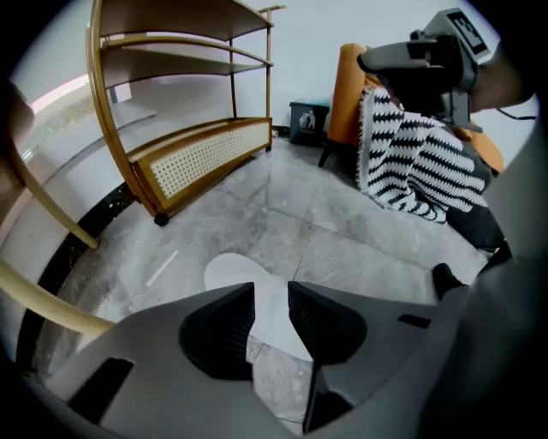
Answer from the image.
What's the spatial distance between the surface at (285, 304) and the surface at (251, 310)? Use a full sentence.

Measured point to point, the surface at (285, 304) and the surface at (251, 310) are 146 mm apart.

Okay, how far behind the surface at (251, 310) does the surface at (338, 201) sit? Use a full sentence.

The front-to-back separation from the surface at (251, 310) back to the surface at (338, 201) is 321 mm.

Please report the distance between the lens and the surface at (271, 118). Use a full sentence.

From the viewpoint of this photo, the surface at (271, 118) is 573 mm away.

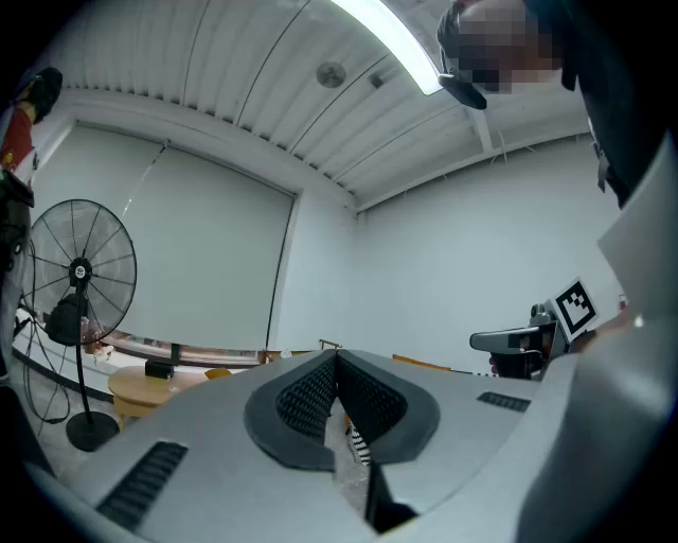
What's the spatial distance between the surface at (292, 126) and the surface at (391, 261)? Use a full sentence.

Measured point to point, the surface at (292, 126) and the surface at (391, 261) are 1919 mm apart.

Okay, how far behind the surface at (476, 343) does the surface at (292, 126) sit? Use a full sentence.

The front-to-back separation from the surface at (476, 343) back to the surface at (292, 126) is 1147 mm.

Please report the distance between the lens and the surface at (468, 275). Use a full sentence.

From the viewpoint of this photo, the surface at (468, 275) is 1243 mm away.

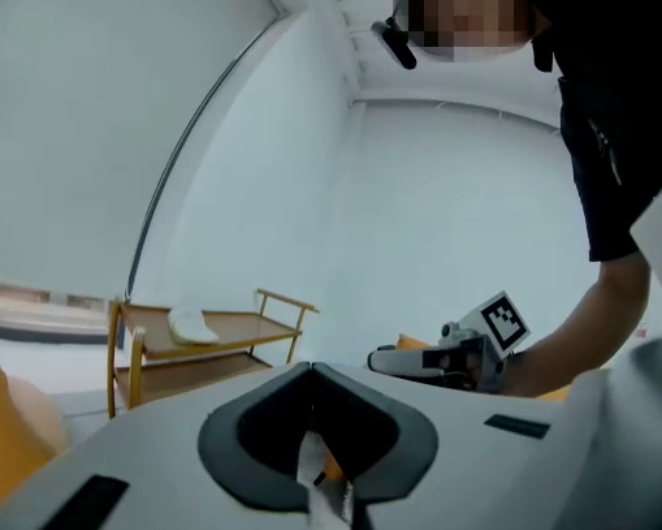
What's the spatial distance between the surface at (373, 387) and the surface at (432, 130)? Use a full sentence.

Measured point to point, the surface at (373, 387) and the surface at (432, 130) are 1988 mm apart.

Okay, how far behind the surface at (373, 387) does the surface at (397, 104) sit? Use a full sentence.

The front-to-back separation from the surface at (373, 387) back to the surface at (397, 104) is 1483 mm.

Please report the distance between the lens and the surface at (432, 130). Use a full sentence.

From the viewpoint of this photo, the surface at (432, 130) is 1413 mm away.

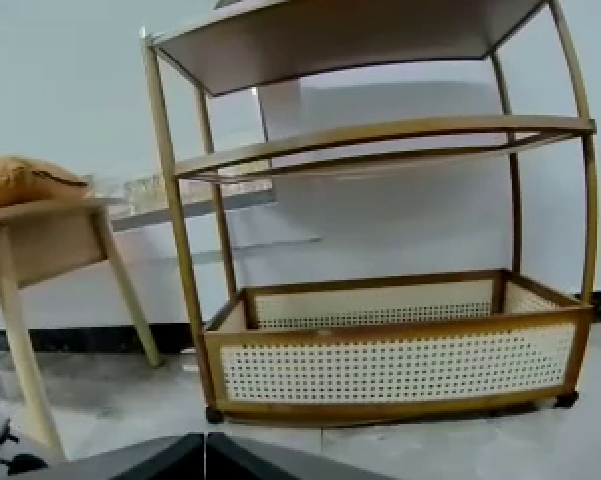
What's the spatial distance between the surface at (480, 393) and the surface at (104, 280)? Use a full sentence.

Measured point to point, the surface at (480, 393) and the surface at (104, 280) are 923 mm apart.

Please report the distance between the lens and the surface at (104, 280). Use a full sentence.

From the viewpoint of this photo, the surface at (104, 280) is 744 mm away.

